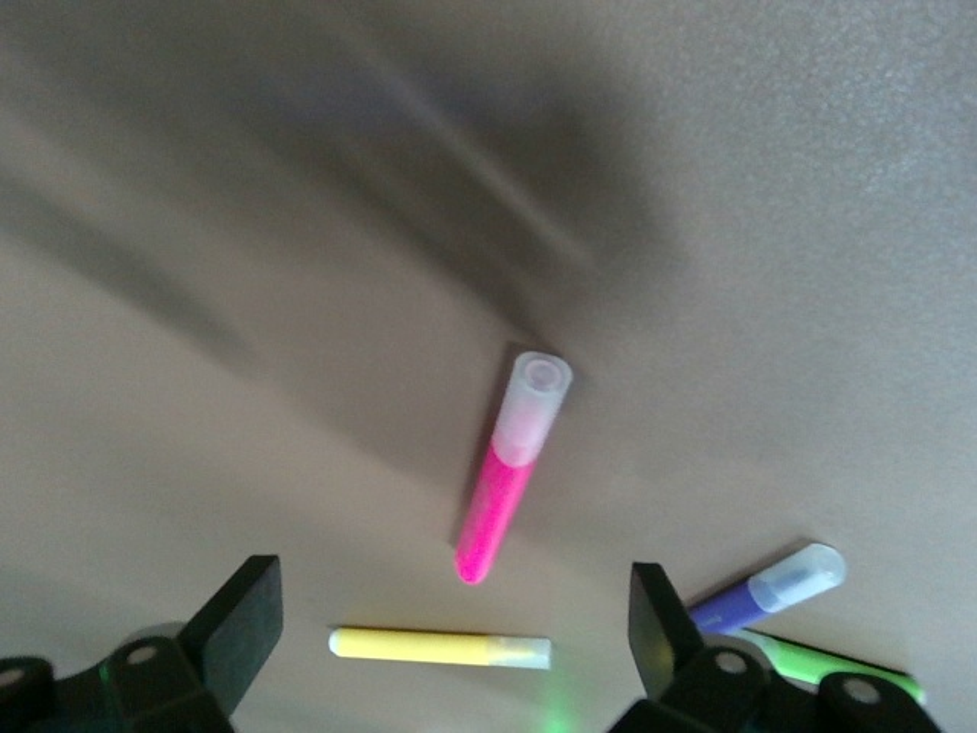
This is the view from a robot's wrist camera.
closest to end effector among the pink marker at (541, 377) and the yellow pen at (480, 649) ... The pink marker
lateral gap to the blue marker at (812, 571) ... 5.0in right
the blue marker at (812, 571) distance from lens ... 8.5in
